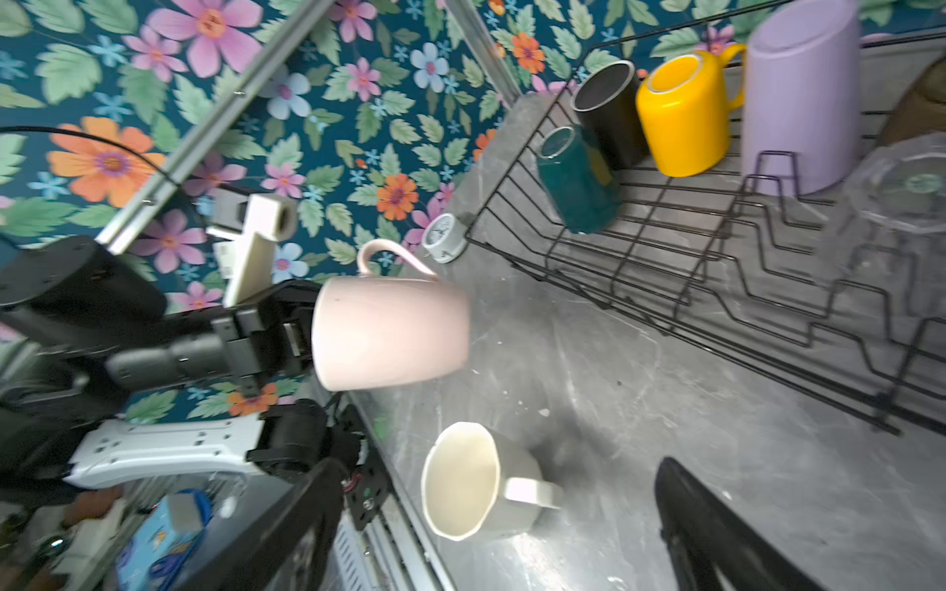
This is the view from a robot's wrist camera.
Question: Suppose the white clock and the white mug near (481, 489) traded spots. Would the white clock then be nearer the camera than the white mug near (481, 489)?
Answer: yes

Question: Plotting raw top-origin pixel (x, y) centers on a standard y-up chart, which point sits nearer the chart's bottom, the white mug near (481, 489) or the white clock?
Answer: the white clock

